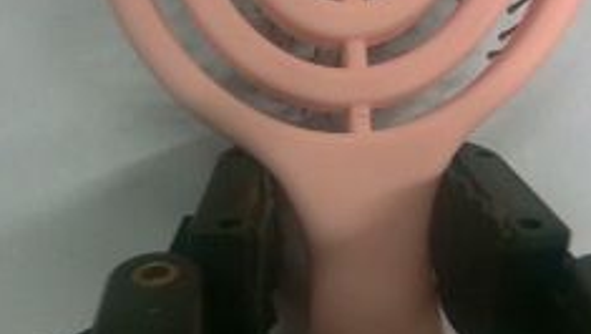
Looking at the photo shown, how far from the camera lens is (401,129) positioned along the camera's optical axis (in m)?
0.075

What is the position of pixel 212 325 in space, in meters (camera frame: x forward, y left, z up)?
(0.070, 0.011, -0.020)

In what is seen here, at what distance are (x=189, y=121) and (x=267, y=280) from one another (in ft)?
0.142

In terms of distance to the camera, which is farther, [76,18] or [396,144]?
[76,18]

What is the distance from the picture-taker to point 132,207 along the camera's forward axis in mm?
109

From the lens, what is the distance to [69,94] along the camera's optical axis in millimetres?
110

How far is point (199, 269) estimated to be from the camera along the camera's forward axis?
70 mm

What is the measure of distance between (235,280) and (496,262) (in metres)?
0.032

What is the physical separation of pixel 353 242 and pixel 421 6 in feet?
0.114

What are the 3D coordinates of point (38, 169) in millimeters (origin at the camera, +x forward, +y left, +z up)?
(109, 51, -1)

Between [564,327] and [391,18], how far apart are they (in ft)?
0.154

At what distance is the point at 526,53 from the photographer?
2.87 inches

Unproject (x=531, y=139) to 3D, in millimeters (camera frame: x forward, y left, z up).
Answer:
(108, -47, 6)

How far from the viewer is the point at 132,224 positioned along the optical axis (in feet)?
0.356

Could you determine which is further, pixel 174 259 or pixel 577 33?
pixel 577 33

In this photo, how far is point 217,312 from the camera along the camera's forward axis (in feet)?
0.233

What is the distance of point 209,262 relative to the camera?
0.070 metres

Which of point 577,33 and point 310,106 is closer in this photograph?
point 310,106

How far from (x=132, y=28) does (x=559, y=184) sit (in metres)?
0.085

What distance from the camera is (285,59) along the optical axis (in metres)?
0.074
